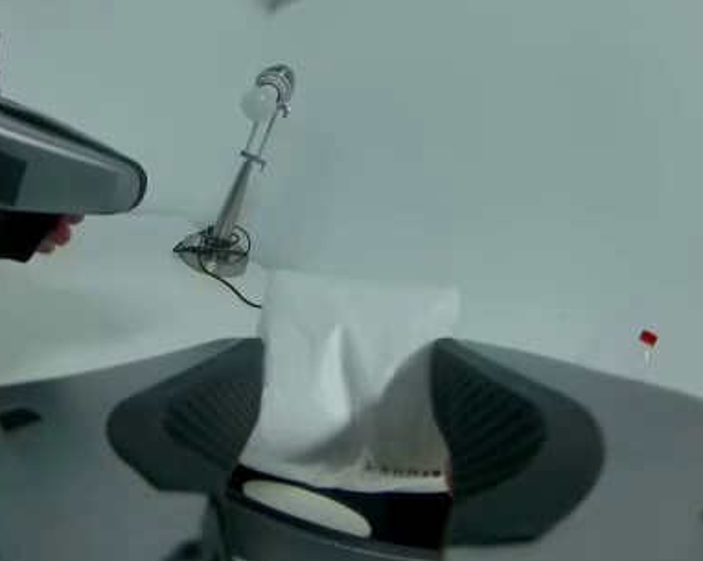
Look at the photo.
Along the viewing direction, how far away is the spot at pixel (x=251, y=269)? Tell me briefly. I'd estimate 62.9 cm.
What's the camera depth reading for the spot at pixel (x=556, y=21)? Tell me briefly. It's roughly 37.0 cm from the lens.
Locate the tissue pack and estimate the distance from the camera (cm). Not visible? Then just say null. (x=345, y=354), 10.6 cm
